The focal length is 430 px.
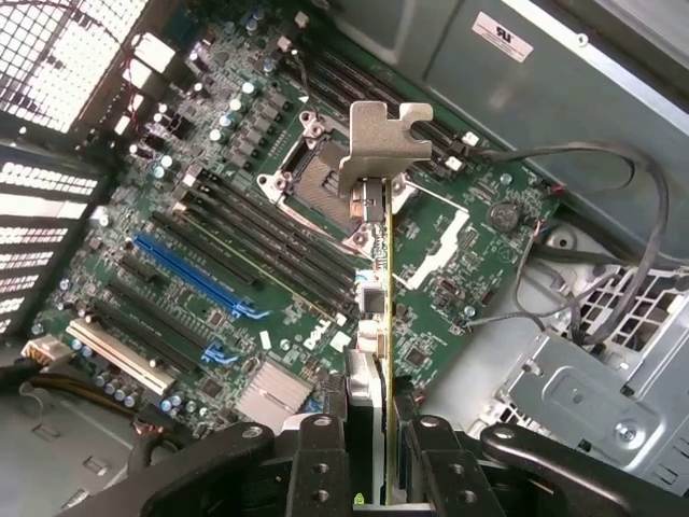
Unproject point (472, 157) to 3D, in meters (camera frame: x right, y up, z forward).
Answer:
(0.094, 0.078, 0.309)

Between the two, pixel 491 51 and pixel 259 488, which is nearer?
pixel 259 488

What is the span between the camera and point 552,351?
23.9 centimetres

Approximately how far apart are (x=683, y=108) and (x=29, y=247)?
365 millimetres

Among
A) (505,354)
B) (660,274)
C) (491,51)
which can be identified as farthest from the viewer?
(505,354)

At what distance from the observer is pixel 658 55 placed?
160 millimetres

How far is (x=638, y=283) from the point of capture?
0.231 m

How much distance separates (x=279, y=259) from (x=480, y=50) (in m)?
0.186

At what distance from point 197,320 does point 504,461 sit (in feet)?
0.881

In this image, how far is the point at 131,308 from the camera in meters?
0.322

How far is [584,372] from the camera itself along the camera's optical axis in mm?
240

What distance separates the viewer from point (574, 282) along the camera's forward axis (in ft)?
1.099

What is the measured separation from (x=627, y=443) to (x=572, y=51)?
8.56 inches

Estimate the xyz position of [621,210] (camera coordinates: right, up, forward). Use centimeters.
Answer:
(18.7, 3.6, 28.2)

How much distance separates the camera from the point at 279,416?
12.51 inches

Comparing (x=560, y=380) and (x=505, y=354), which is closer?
(x=560, y=380)

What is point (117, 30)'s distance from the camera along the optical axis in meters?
0.263

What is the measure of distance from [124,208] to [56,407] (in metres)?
0.148

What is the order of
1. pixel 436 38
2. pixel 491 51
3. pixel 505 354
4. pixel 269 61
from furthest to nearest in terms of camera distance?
pixel 505 354 > pixel 269 61 > pixel 436 38 > pixel 491 51

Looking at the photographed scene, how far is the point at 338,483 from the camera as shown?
7.9cm

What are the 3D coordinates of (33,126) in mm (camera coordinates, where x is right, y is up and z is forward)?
(-183, 81, 248)

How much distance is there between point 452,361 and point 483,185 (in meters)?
0.138

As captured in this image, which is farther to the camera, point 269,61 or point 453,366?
point 453,366
